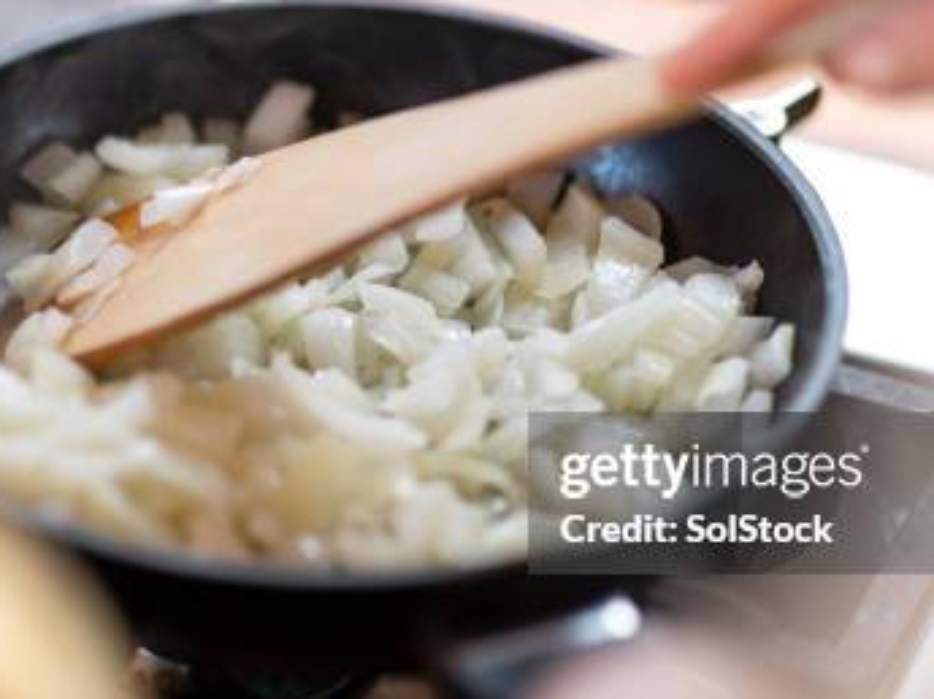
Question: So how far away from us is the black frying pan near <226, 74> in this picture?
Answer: 0.793 metres

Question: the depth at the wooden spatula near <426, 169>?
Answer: 0.699 metres

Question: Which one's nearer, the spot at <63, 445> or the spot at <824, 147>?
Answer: The spot at <63, 445>

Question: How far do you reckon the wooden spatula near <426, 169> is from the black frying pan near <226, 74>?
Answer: 0.112 metres

